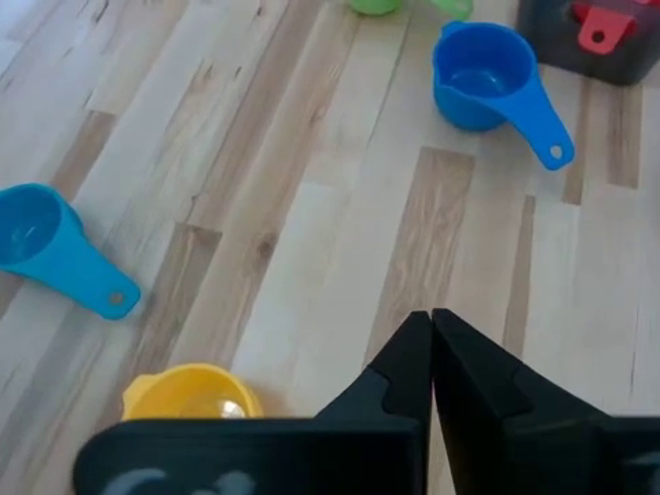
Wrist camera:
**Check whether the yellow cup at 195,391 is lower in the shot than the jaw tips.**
yes

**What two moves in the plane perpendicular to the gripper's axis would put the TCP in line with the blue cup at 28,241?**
11.3 in left and 2.0 in down

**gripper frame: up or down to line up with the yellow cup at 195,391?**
down

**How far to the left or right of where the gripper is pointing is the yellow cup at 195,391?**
5.3 in left

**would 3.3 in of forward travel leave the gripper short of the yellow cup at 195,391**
yes

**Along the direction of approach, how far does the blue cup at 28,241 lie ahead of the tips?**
approx. 8.8 in

